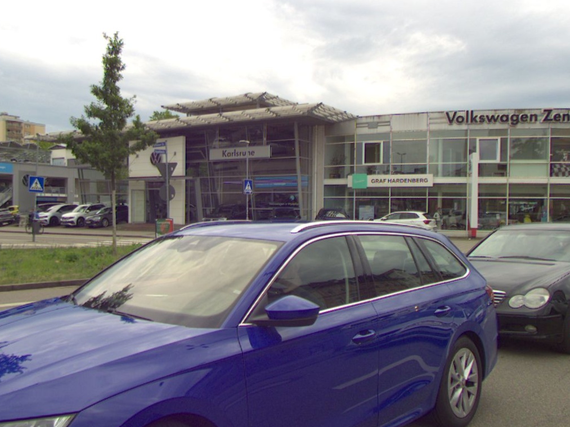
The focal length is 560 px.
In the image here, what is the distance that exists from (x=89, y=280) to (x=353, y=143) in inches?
1487

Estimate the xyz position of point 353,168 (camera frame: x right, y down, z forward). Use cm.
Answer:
(465, -304, 4092)

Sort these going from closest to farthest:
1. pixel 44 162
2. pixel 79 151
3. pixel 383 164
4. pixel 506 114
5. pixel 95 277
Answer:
pixel 95 277
pixel 79 151
pixel 506 114
pixel 383 164
pixel 44 162

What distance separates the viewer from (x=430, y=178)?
35401 millimetres

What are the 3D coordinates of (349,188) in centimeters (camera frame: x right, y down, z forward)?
(413, -159, 3835)

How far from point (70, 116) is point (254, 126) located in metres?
25.8

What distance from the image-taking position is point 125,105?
635 inches

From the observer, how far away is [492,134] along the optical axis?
115ft

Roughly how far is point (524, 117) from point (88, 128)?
1065 inches

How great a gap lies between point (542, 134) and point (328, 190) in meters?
12.9

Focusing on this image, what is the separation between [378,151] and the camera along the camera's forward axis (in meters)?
40.8

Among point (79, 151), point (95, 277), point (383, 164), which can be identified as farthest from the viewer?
point (383, 164)

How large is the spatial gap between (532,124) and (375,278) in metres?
33.7

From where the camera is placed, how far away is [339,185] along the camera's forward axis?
39.6 meters

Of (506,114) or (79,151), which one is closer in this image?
(79,151)

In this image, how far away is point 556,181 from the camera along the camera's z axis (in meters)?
35.9

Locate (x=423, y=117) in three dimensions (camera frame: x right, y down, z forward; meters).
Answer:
(8.17, -5.62, 35.75)

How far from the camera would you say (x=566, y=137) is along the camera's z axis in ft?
134

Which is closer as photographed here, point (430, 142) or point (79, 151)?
point (79, 151)

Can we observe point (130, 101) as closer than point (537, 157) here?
Yes

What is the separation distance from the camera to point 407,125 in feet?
118

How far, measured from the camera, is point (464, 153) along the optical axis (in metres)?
39.6

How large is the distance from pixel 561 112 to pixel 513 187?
475cm
